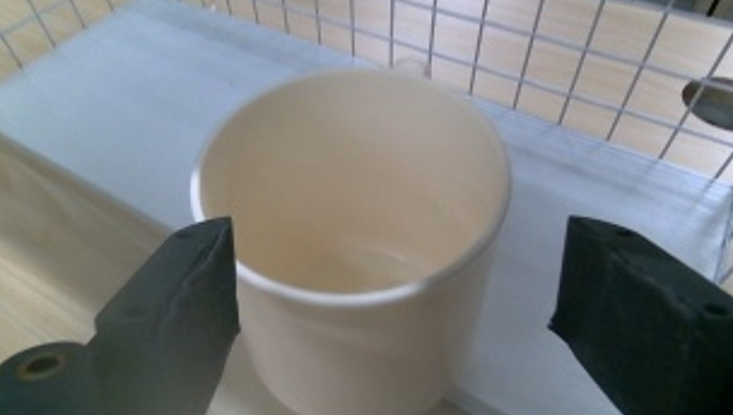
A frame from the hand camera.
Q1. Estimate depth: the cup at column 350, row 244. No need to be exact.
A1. Measured from the camera, the cup at column 350, row 244 is 223 millimeters away.

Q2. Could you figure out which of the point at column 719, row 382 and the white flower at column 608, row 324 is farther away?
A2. No white flower in view, so I can't say.

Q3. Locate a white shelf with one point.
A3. column 121, row 100

